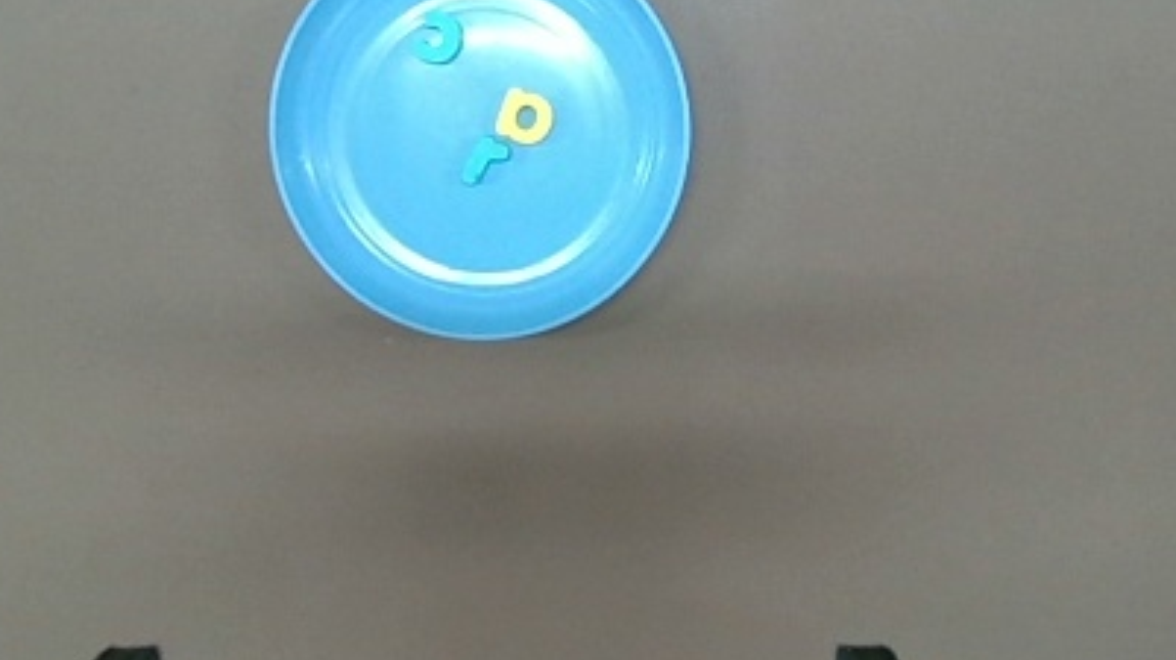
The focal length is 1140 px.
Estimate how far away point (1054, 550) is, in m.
0.58
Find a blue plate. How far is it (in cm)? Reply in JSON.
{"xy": [479, 130], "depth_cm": 55.2}
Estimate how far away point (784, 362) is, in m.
0.57
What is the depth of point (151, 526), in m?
0.59
